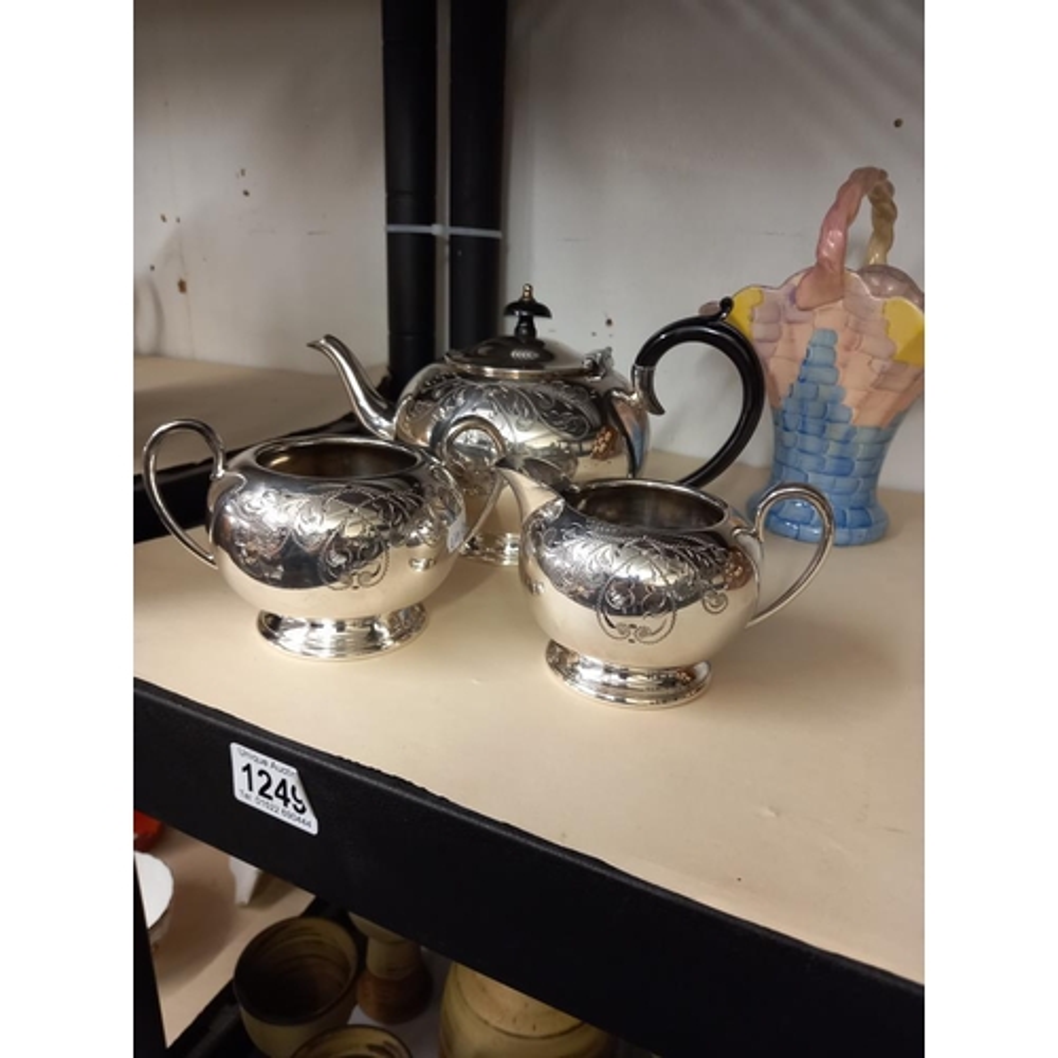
Prompt: The ceramic basket ornament is less than 60cm from camera, true? Yes or no?
Response: No

Prompt: How far does the silver plated teapot at [546, 409] lie from the point of view of this shot?
Response: 74cm

Prompt: How far does the camera sit from the teapot lid?
Response: 77cm

Prompt: What's the z-distance of pixel [413, 760] from the camera?
Response: 57cm

Prompt: Please determine how far apart the silver plated teapot at [546, 409] and the teapot lid at [525, 350] are.
Response: 5cm

